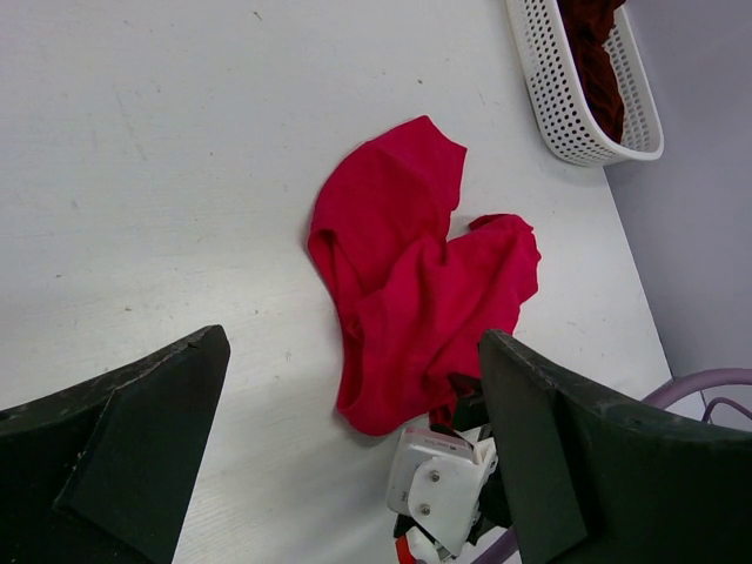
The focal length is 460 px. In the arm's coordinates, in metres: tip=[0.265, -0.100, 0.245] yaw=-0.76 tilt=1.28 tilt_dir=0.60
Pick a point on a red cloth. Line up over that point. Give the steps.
Red cloth: at (416, 296)
Spot straight below the gripper: (179, 396)
Gap right in the picture ≈ 0.184 m
Gap up in the picture ≈ 0.096 m
Picture right, in the arm's axes = (cos(yaw), sin(yaw)) = (cos(-0.76), sin(-0.76)) = (0.725, -0.689)
Picture up, in the arm's axes = (-sin(yaw), cos(yaw)) = (0.689, 0.725)
Move = gap right · picture right + gap up · picture up = 0.184 · (0.725, -0.689) + 0.096 · (0.689, 0.725) = (0.200, -0.057) m
New position = tip + move = (0.265, -0.100) + (0.200, -0.057) = (0.465, -0.157) m
Distance to move = √(0.200² + (-0.057)²) = 0.208 m
Lined up before moving (within 0.02 m)? 0.208 ≥ 0.02, so no
